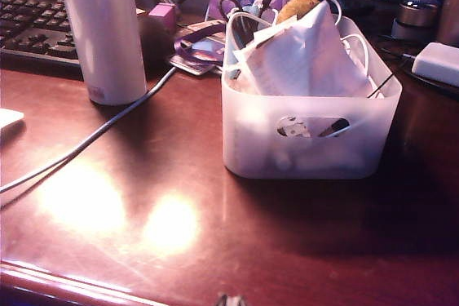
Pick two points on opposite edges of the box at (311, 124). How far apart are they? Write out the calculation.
True size: about 14.2 cm
Opposite edges: (222, 108), (385, 139)
Size in the image = sqrt((385 - 222)^2 + (139 - 108)^2) = 166 px
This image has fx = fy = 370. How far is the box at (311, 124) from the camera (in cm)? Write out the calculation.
Distance = focal length * true size / size in the image = 370 * 14.2 / 166 = 31.7 cm
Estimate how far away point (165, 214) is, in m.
0.294
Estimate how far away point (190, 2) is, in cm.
75.4
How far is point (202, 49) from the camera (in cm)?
53.5
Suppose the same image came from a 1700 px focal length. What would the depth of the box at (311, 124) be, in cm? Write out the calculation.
Distance = focal length * true size / size in the image = 1700 * 14.2 / 166 = 145.4 cm
